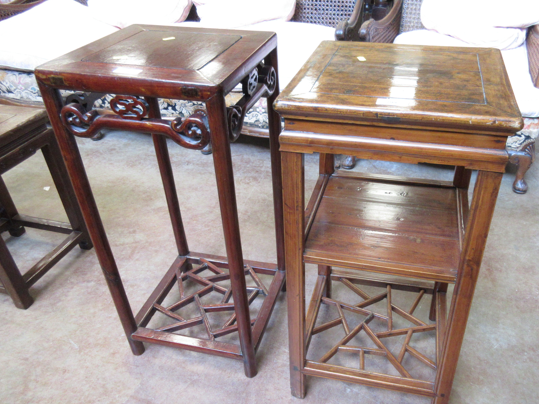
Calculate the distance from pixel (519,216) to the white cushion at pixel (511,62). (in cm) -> 62.0 cm
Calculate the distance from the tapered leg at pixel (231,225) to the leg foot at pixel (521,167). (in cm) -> 145.6 cm
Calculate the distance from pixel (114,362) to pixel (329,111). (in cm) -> 96.1 cm
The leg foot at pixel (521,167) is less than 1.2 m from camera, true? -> no
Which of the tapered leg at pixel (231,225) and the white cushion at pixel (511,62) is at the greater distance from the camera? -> the white cushion
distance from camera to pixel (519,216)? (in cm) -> 227.9 cm
